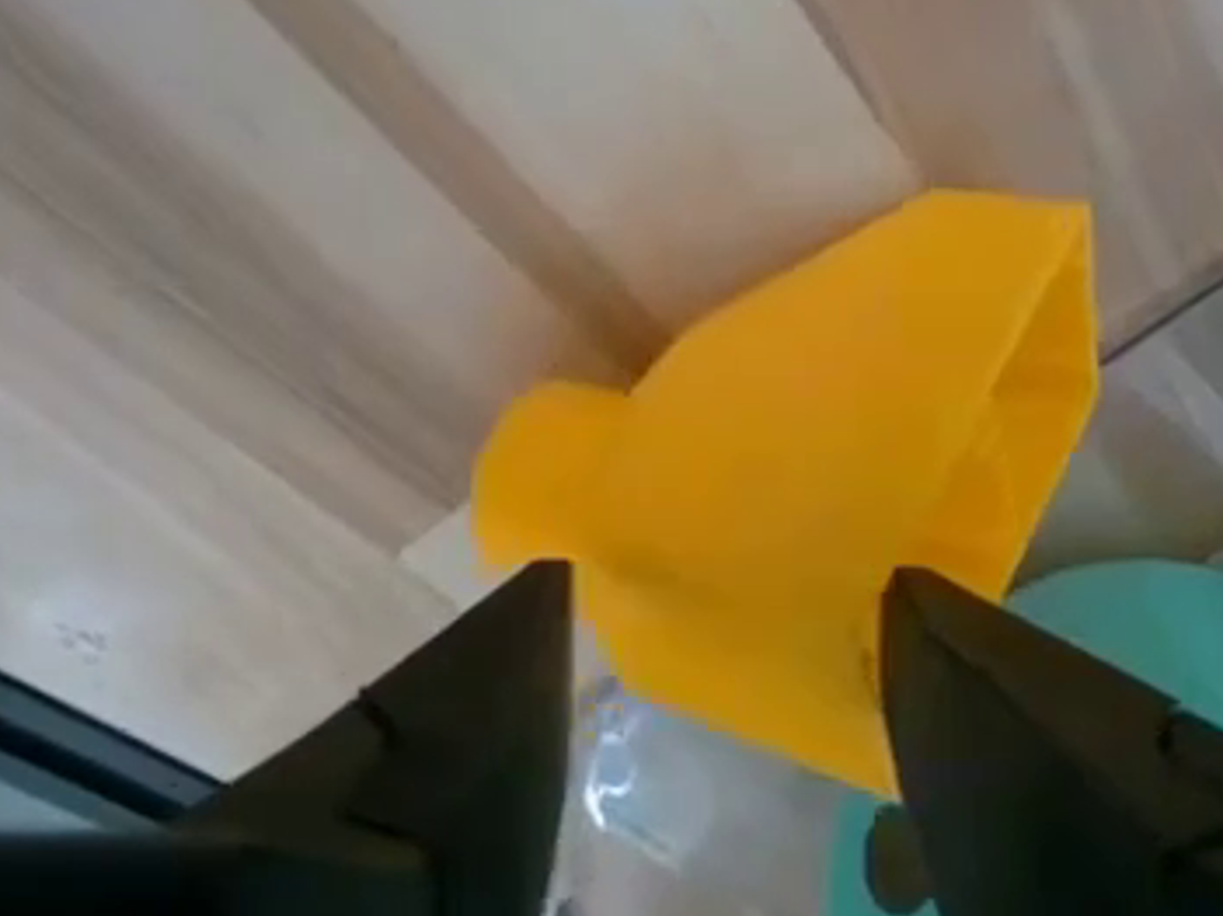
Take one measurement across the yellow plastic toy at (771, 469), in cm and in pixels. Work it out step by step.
Real size ≈ 7.0 cm
Edges: (645, 699), (922, 195)
Apparent size = sqrt((922 - 645)^2 + (699 - 195)^2) = 575 px
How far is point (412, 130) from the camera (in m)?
0.13
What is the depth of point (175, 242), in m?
0.13
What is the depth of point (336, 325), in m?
0.14
